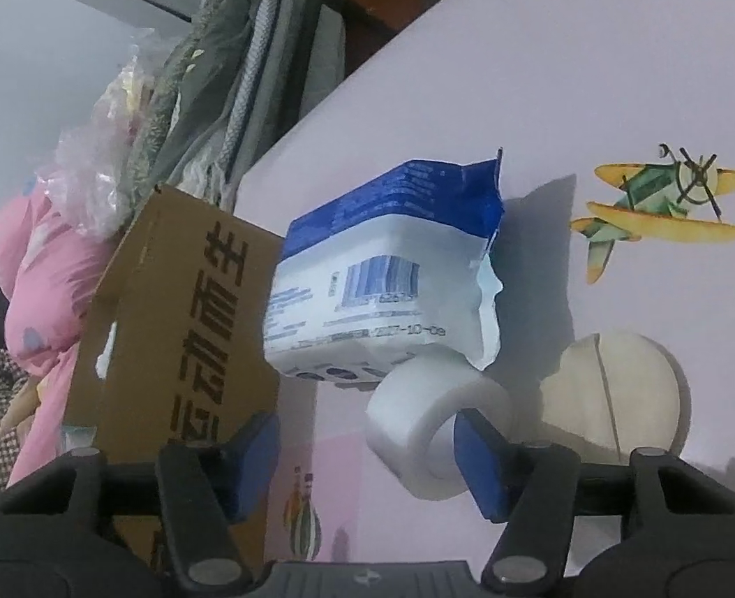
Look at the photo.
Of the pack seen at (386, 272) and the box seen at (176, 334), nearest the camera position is the pack.
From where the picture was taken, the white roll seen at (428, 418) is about 14.4 centimetres away.
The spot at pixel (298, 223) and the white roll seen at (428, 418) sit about 13.5 centimetres from each other.
